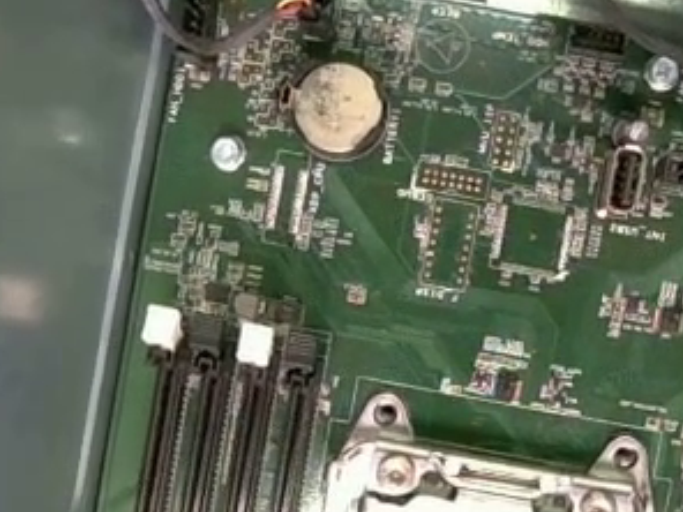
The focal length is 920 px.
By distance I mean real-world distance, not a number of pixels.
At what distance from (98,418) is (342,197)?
2.95 inches

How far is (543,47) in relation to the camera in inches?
8.10

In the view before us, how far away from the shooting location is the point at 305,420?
0.688 feet

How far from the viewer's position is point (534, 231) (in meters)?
0.206

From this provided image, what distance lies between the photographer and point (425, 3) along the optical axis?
0.687ft

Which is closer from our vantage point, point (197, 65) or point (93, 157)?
point (93, 157)

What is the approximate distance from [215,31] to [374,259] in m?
0.064

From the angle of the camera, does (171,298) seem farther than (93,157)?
Yes

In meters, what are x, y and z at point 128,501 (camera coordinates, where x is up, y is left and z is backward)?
(-0.057, 0.049, -0.217)

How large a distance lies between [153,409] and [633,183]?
4.67 inches

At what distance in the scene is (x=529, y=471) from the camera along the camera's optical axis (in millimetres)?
201

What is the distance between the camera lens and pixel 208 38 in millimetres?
214

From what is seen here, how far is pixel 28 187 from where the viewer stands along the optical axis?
0.167 metres

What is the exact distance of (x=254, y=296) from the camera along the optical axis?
0.214 m

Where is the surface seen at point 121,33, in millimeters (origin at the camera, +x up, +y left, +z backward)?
(45, 44, -194)

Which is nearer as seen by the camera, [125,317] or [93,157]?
[93,157]

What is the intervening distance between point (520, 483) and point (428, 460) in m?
0.021

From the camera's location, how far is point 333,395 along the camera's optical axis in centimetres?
21.2

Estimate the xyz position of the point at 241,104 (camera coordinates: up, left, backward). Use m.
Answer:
(0.035, 0.023, -0.215)

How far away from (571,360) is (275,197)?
0.254 ft

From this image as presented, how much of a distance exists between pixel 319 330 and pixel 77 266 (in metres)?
0.054
